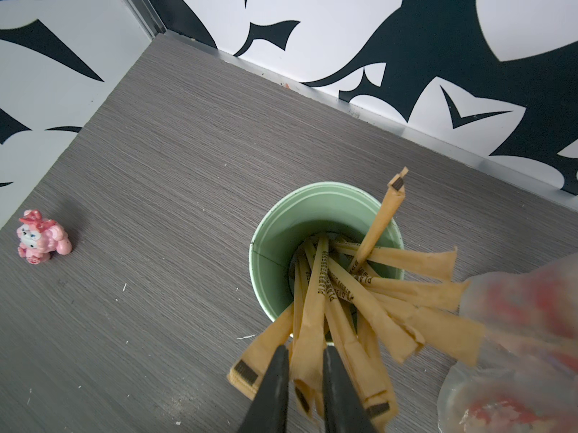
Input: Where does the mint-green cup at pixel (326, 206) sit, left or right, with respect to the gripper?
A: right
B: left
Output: A
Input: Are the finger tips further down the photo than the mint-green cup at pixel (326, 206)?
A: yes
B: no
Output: A
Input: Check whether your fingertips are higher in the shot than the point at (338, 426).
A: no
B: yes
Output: B
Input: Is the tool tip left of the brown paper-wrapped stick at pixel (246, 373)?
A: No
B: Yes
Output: A
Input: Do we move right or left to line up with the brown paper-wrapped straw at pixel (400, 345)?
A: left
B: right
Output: B
